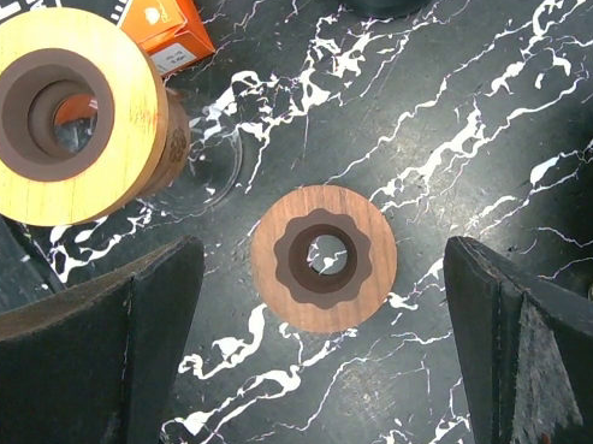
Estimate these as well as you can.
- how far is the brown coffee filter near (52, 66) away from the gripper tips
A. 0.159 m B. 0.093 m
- A.
